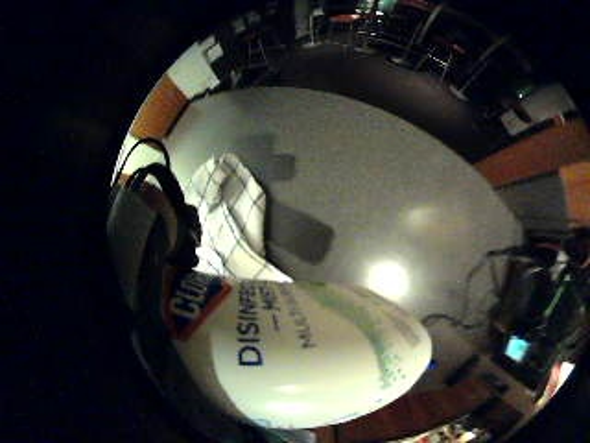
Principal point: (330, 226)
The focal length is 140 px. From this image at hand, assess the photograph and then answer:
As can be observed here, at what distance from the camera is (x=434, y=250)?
0.203 meters

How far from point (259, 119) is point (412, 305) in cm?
47.9

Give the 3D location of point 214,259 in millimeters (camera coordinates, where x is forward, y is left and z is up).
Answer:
(212, 220, -63)

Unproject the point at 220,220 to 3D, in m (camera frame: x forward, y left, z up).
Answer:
(0.207, 0.195, 0.010)

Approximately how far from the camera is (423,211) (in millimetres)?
203

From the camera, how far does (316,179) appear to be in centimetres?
21.4

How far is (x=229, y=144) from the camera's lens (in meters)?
0.227

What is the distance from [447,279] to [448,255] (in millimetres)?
48

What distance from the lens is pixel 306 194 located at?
0.706ft

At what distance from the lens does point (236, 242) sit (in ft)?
0.672

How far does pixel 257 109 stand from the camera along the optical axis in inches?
8.98

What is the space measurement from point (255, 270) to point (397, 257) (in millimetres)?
231

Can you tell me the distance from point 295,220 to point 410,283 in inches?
8.59

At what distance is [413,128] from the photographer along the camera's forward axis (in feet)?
0.658

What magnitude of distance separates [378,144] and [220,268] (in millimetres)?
361

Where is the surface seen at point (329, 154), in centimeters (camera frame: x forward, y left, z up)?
(21.2, 0.1, 11.8)

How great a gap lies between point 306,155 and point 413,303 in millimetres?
320

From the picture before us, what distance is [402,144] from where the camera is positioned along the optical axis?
202 millimetres
